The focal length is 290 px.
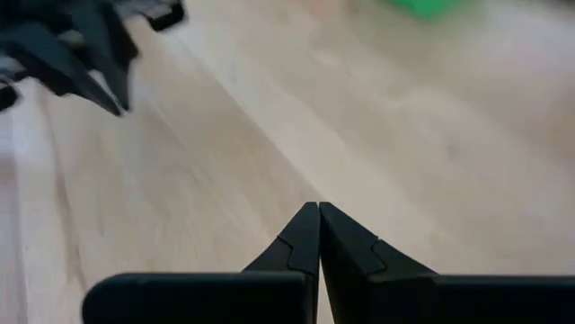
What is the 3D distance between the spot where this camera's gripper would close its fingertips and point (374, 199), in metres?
0.119

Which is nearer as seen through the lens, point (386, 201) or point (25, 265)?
point (386, 201)

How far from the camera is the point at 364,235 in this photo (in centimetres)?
7.7

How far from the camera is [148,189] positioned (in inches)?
10.46

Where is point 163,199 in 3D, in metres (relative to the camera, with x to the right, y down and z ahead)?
(-0.110, 0.032, 0.257)

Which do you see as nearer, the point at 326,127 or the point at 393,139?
the point at 393,139

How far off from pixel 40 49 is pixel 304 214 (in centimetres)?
21.7

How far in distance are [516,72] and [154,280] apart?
312mm

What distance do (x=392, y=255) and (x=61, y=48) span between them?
24.2 centimetres

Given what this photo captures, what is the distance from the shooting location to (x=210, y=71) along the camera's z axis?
337mm

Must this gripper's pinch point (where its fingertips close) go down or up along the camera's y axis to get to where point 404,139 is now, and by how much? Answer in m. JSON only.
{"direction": "up", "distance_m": 0.037}

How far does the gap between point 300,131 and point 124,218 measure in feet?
0.570

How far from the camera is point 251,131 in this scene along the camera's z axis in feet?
0.904

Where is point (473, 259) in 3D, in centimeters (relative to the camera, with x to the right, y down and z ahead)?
(11.6, 6.0, 18.0)

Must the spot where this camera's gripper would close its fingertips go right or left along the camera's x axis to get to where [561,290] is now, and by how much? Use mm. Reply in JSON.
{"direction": "right", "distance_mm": 22}

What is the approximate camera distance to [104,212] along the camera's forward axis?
0.262 meters

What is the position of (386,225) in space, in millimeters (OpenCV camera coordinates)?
(69, 43, 203)

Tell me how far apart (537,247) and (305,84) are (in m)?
0.222

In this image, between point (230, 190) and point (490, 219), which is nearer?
point (490, 219)

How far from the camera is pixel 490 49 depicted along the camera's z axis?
0.265m

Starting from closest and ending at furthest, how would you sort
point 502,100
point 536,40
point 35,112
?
point 502,100 → point 536,40 → point 35,112

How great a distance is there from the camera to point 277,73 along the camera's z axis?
0.310 m

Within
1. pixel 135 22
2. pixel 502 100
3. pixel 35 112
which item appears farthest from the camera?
pixel 135 22

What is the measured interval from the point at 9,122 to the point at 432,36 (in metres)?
0.518

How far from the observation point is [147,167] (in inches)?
11.01

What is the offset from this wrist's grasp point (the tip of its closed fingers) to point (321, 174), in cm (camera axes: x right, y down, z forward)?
(1.6, -1.0, 12.6)

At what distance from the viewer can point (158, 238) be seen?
237mm
